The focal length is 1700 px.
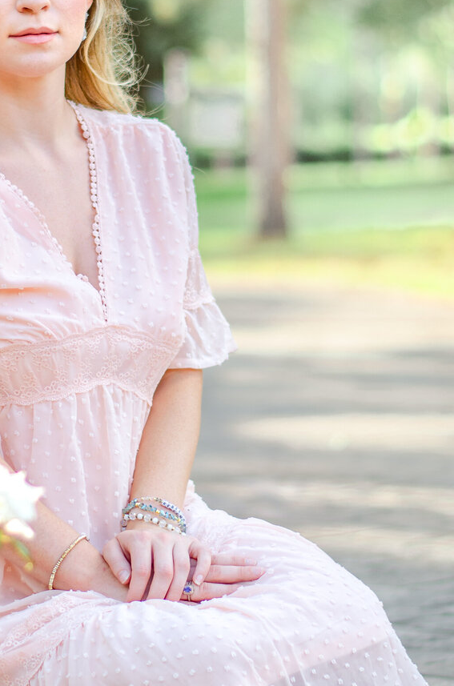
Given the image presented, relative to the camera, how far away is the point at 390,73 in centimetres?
5297

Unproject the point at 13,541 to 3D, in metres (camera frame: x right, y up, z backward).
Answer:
(-0.21, -0.19, -1.67)

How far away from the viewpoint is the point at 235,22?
2814 cm

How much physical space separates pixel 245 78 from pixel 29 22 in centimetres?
3866

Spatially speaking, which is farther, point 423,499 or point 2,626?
point 423,499

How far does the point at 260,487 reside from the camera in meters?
5.82

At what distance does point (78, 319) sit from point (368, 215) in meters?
21.8

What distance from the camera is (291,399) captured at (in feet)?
26.8

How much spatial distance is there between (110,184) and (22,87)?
8.9 inches

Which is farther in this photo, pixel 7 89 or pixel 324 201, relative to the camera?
pixel 324 201

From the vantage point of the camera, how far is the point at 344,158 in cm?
4423

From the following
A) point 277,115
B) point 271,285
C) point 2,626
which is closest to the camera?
point 2,626

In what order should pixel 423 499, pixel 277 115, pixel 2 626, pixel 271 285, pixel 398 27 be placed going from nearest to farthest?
1. pixel 2 626
2. pixel 423 499
3. pixel 271 285
4. pixel 277 115
5. pixel 398 27

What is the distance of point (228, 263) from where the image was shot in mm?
16871

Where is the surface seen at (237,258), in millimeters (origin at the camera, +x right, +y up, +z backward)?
(106, 855, -17326)

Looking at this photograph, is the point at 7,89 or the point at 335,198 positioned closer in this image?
the point at 7,89

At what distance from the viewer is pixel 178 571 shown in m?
2.52

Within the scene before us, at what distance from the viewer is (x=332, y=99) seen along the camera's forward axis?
50434mm

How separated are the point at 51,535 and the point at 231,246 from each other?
16.3m

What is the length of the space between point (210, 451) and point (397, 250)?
431 inches

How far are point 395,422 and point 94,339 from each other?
482cm

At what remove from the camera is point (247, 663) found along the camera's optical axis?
91.7 inches

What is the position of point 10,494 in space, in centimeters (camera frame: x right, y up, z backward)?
(-20, -14, -161)
